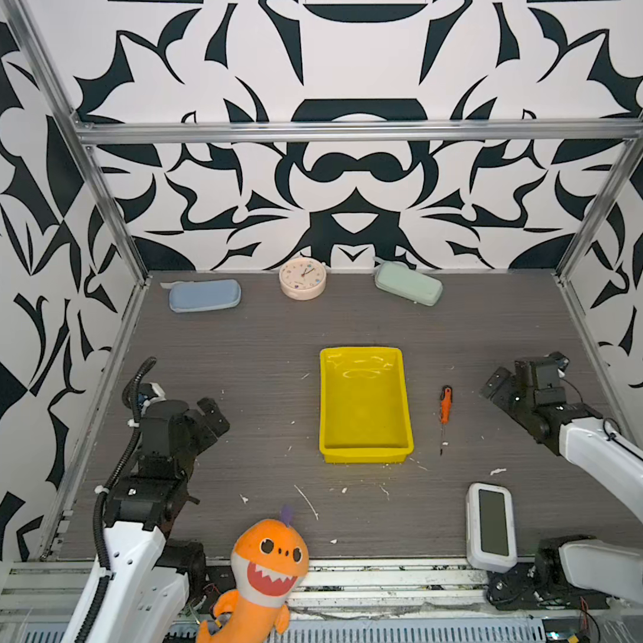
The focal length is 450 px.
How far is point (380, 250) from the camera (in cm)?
122.9
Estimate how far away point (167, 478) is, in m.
0.578
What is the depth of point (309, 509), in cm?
84.4
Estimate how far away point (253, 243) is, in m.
1.211
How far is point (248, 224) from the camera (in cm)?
116.5
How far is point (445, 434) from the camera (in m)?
0.934
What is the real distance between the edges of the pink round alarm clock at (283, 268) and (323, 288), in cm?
12.9
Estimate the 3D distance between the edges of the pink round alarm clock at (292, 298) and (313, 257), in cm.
13.5
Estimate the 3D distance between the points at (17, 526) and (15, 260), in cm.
47.5
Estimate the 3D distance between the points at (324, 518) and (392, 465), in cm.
16.6
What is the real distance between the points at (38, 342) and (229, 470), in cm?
44.8
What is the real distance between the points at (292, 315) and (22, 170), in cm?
63.0
